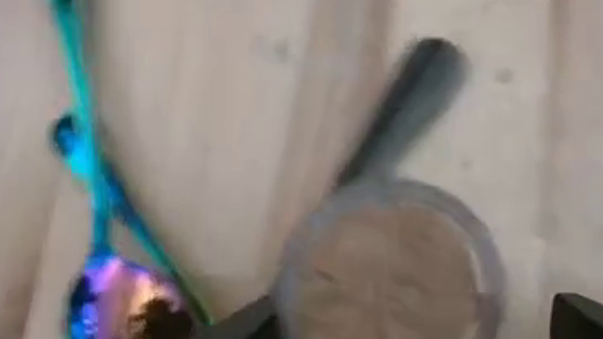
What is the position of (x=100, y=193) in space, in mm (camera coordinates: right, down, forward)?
(-54, 7, 155)

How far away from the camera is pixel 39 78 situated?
175mm

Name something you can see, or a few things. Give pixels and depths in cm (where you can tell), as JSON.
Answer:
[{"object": "iridescent spoons", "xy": [117, 276], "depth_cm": 14.1}, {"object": "saffron jar", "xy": [392, 289]}]

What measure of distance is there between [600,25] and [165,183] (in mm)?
125

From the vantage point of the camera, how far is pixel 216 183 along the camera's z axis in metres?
0.153

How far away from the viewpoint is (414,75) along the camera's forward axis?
0.144 meters

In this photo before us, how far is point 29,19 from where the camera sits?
181 millimetres

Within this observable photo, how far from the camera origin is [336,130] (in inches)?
5.79

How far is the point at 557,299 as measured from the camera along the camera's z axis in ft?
0.320

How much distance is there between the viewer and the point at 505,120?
5.34 inches

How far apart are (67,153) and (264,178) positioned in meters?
0.059

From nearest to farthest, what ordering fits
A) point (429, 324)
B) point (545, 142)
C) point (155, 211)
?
point (429, 324) → point (545, 142) → point (155, 211)

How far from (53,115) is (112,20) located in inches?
1.31

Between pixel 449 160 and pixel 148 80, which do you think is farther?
pixel 148 80

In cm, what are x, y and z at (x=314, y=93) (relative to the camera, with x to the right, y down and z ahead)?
(0.4, -2.0, 15.1)

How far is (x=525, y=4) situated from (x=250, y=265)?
0.101m

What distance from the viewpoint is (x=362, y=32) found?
15.1cm

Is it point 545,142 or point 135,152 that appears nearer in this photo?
point 545,142
